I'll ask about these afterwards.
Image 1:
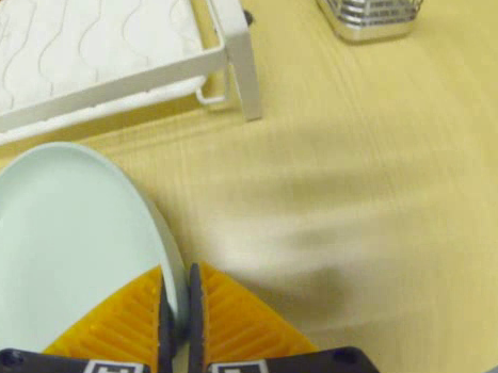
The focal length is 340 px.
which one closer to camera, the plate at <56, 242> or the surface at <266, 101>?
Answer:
the plate at <56, 242>
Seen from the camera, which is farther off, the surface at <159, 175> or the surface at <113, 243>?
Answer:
the surface at <159, 175>
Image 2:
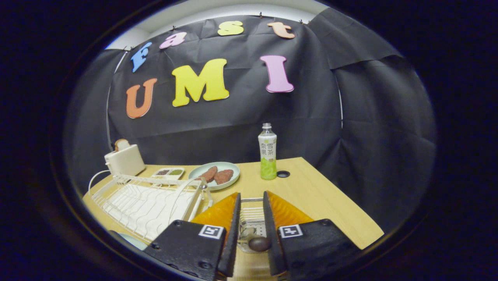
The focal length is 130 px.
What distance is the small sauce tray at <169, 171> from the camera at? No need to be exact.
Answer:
~49 centimetres
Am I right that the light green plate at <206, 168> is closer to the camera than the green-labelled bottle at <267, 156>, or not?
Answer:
no
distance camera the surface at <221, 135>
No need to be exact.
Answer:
~64 centimetres
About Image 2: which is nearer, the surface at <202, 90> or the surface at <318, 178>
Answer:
the surface at <318, 178>
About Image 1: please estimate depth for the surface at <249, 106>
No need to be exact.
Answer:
~21 centimetres
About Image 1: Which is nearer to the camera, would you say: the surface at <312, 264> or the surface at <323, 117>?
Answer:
the surface at <312, 264>
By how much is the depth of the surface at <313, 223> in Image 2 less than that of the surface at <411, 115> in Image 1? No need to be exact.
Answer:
15 centimetres
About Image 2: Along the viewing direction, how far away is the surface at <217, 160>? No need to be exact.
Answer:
~66 centimetres
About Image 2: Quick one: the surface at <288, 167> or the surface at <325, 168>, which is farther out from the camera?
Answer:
the surface at <325, 168>
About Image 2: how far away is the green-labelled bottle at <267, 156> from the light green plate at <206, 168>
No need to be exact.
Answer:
~29 centimetres
